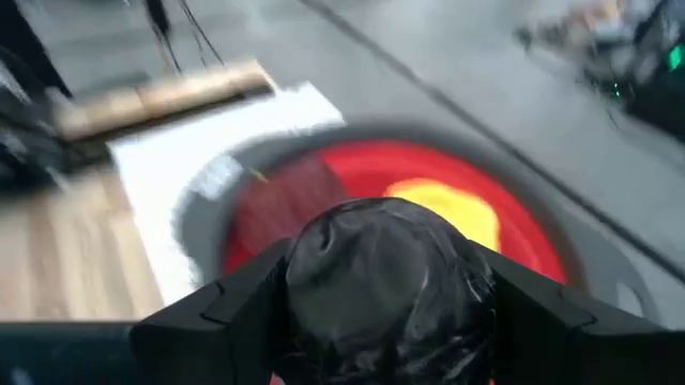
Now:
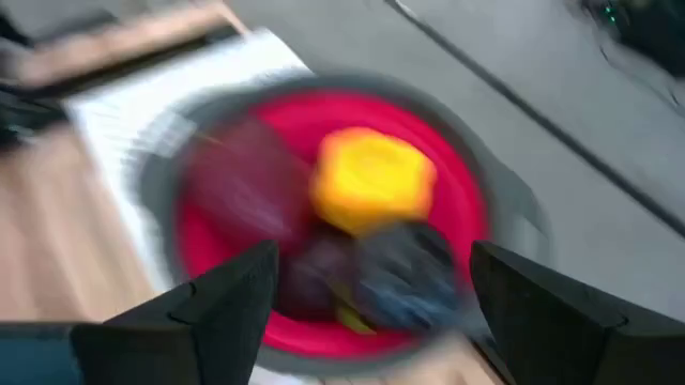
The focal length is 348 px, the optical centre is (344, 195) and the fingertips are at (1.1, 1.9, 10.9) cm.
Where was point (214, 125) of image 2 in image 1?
[270, 165]
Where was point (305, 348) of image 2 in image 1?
out of view
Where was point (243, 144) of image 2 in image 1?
[302, 186]
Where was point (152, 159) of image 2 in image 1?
[196, 197]
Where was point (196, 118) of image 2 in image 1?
[248, 158]
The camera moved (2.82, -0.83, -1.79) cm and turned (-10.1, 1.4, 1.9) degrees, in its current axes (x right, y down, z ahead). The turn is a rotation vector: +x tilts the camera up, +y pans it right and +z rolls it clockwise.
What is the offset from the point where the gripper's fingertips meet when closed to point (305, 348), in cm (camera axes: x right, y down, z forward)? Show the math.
In image 1: out of view, so can't triangulate
Estimated depth ≈ 16.4 cm
Right of the camera = (x - centre x) * depth / focal length = (305 - 344) * 16.4 / 348 = -1.8 cm
Down from the camera = (y - centre y) * depth / focal length = (348 - 195) * 16.4 / 348 = 7.2 cm
From the fingertips = (right, down, depth) - fingertips = (-1.8, 7.2, 16.4) - (1.1, 1.9, 10.9) = (-2.9, 5.3, 5.5) cm
Between the fingers? no
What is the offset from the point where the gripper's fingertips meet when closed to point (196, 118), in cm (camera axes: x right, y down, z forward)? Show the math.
In image 1: (248, 158)
Lens distortion: small
With the camera's turn undone = (248, 158) rotated by (10.1, -1.4, -1.9) degrees = (233, 97)
Disparity in x = 233 - 196 = 37 px
Pixels from centre = 233 - 344 = -111 px
Depth = (focal length * move right - pixels from centre * move ahead) / disparity = (348 * 2.82 - (-111) * (-1.79)) / 37 = (981.36 - 198.69) / 37 = 782.67 / 37 = 21.2 cm
Right of the camera = (x - centre x) * depth / focal length = (196 - 344) * 21.2 / 348 = -9.0 cm
Down from the camera = (y - centre y) * depth / focal length = (118 - 195) * 21.2 / 348 = -4.7 cm
From the fingertips = (right, down, depth) - fingertips = (-9.0, -4.7, 21.2) - (1.1, 1.9, 10.9) = (-10.1, -6.6, 10.3) cm
Between the fingers? no
